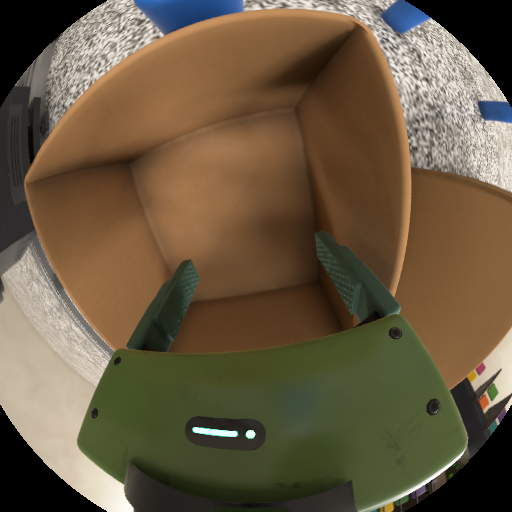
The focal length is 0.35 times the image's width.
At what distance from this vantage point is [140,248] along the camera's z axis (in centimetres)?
21.3

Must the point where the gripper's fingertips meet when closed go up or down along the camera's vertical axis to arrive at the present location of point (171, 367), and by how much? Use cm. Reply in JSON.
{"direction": "down", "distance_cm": 3.3}

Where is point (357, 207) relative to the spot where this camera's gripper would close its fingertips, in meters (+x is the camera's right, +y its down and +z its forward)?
(0.075, -0.036, -0.035)

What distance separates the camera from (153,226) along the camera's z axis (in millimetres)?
244

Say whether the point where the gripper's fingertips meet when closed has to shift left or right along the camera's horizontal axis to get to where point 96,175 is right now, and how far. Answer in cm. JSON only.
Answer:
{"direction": "left", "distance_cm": 18.5}

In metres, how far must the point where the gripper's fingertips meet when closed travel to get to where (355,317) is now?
0.114

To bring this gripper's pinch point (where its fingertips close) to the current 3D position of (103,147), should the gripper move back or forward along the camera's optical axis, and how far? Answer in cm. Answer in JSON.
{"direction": "back", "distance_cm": 4.6}

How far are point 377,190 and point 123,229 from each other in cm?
25.9

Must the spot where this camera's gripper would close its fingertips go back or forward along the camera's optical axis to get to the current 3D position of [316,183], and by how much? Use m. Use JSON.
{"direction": "forward", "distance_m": 0.045}

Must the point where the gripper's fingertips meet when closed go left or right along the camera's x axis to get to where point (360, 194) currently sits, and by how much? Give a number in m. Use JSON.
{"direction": "right", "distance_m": 0.073}

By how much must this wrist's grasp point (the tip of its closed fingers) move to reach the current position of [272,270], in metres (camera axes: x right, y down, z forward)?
(0.028, 0.022, 0.135)

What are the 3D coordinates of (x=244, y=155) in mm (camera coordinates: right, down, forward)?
(-15, -127, 201)

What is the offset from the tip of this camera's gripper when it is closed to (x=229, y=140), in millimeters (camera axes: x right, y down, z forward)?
(-31, -147, 45)

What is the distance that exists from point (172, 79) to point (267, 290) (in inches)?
11.61

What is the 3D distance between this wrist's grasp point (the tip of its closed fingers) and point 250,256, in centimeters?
12.3

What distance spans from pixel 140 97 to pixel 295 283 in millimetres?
305

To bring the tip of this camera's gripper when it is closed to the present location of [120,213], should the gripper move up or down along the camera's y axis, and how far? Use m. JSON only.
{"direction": "up", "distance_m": 0.056}

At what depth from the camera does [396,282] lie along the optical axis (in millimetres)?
83

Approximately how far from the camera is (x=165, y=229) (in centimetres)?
24.7

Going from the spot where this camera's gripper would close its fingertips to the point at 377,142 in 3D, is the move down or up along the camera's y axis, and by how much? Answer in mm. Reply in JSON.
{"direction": "up", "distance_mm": 60}
